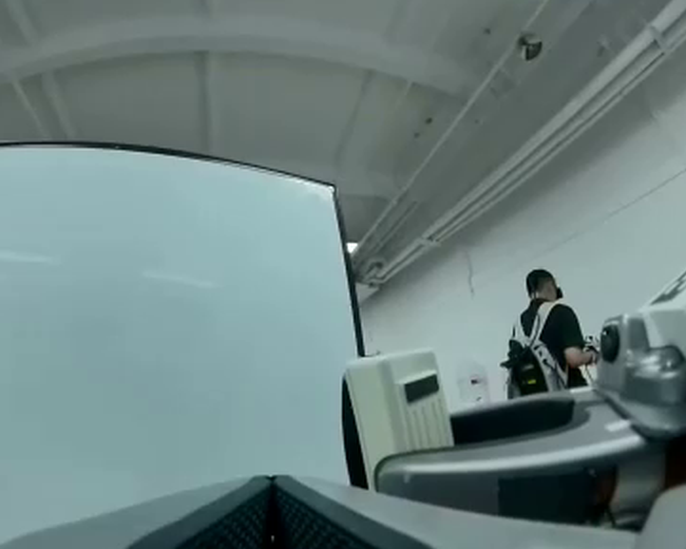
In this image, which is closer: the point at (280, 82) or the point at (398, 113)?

point at (280, 82)

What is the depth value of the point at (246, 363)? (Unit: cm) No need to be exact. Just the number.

53

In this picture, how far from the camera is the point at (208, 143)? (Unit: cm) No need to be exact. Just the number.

275

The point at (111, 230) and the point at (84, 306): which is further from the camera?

point at (111, 230)

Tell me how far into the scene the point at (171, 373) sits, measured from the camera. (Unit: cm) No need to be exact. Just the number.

44

